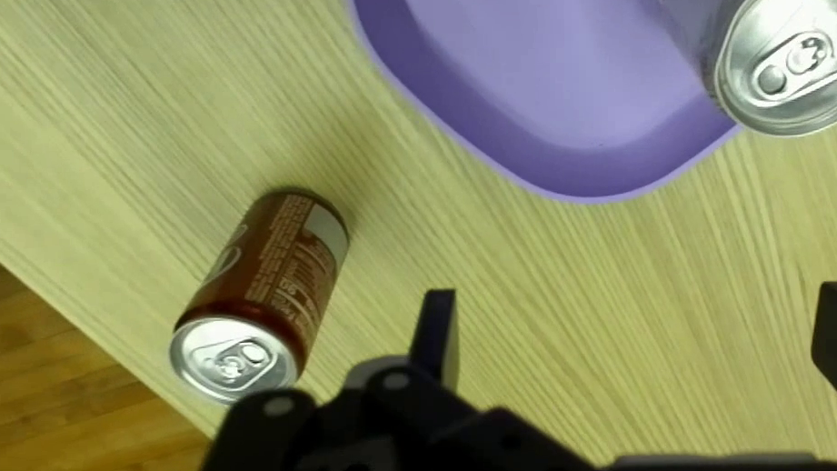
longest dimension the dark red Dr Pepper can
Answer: 0.112 m end to end.
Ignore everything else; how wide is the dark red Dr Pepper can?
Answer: About 0.055 m.
